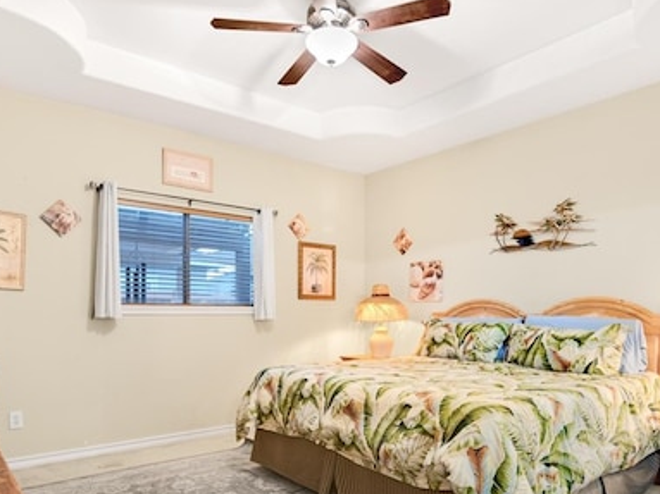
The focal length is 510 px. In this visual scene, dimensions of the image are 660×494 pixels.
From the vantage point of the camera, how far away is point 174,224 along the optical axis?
14.1 ft

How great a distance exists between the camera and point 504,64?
381 centimetres

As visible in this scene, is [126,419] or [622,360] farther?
[126,419]

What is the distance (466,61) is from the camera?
375cm

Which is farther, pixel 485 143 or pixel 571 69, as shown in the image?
pixel 485 143

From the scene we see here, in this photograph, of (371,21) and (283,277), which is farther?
(283,277)

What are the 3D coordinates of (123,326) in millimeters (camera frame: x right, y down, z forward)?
(-1608, 624, 3873)

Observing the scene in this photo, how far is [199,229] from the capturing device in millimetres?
4436

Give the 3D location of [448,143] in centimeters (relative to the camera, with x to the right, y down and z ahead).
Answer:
(109, -93, 479)

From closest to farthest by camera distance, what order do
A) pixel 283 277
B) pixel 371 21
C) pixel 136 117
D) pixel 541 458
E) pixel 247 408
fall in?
pixel 541 458 → pixel 371 21 → pixel 247 408 → pixel 136 117 → pixel 283 277

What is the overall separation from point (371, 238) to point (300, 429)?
123 inches

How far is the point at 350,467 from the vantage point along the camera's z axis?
8.43 feet

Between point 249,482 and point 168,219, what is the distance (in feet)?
7.46

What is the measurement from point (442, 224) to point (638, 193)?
1.70 metres

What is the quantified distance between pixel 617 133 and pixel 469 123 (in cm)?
107

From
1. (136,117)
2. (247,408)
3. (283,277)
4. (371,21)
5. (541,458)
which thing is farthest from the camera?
(283,277)

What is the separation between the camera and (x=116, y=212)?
3.84 m

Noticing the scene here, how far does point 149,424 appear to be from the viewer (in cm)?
389

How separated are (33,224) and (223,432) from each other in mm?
2232

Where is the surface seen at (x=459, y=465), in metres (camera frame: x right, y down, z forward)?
(0.50, 0.85, 1.91)

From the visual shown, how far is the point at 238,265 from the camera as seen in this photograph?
15.4 feet

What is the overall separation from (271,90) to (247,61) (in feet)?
1.59

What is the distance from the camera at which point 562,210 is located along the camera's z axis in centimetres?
402
